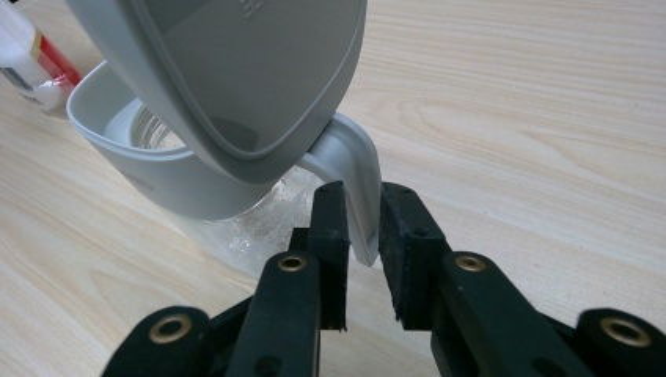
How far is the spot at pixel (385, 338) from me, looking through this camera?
about 158 mm
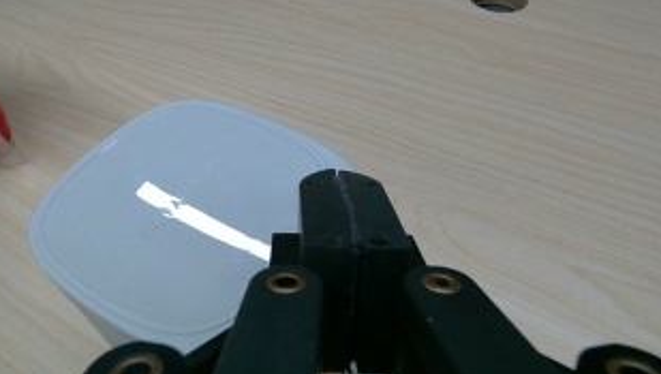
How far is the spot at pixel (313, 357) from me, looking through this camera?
about 57 mm
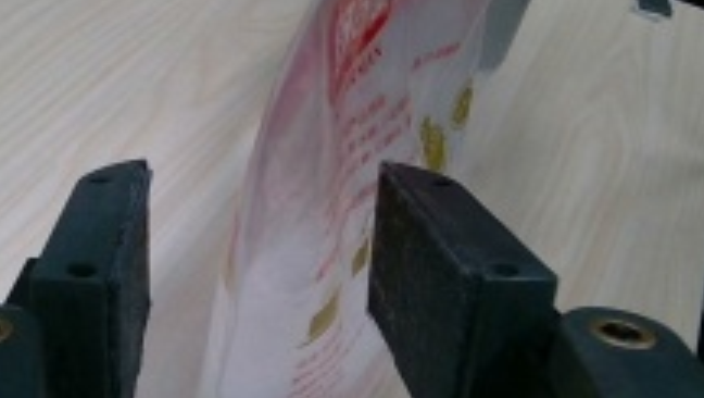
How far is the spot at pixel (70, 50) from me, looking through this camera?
about 360 mm
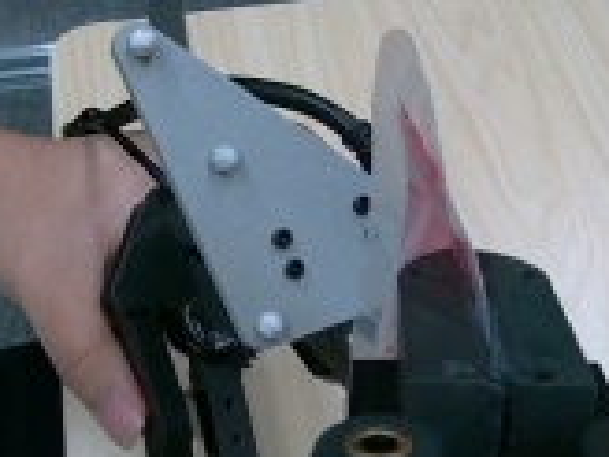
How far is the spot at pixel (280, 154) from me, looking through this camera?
about 173 mm
